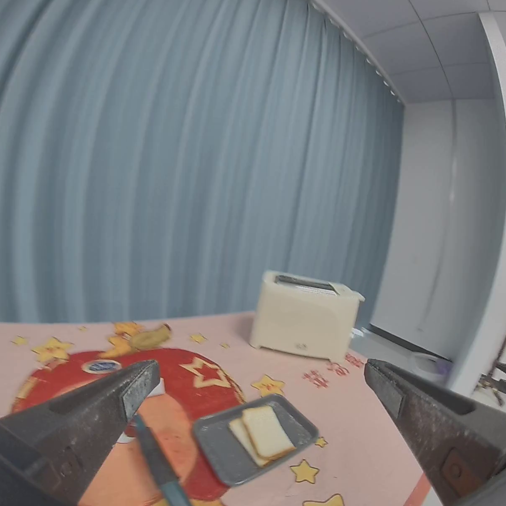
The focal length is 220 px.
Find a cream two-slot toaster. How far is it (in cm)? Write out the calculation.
Position in the image: (305, 316)
Edge pixels: (256, 307), (354, 326)
Size in pixels = √((354 − 256)² + (326 − 307)²) = 100 px
Physical size ≈ 22.1 cm
Depth = focal length × physical size ÷ size in pixels = 220 × 22.1 ÷ 100 = 48.6 cm
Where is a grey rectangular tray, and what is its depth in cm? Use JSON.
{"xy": [220, 456], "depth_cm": 20.8}
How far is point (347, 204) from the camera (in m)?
1.63
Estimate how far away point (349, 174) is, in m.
1.58
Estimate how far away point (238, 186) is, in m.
1.11
